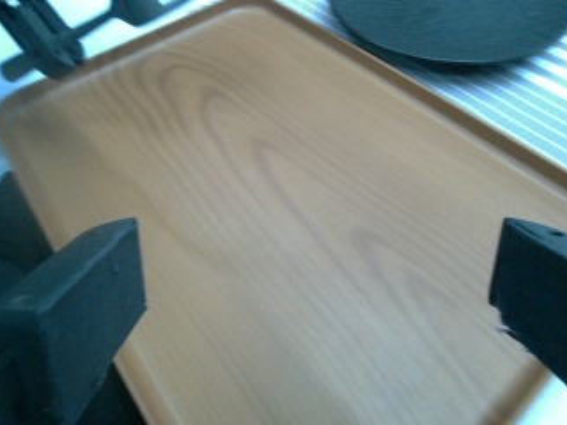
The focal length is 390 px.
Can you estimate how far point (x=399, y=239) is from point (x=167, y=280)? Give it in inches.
About 5.3 in.
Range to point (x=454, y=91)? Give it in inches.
About 11.7 in.
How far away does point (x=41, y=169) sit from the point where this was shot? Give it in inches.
Roughly 10.5 in.
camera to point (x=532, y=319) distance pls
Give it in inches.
It's roughly 3.3 in from the lens.
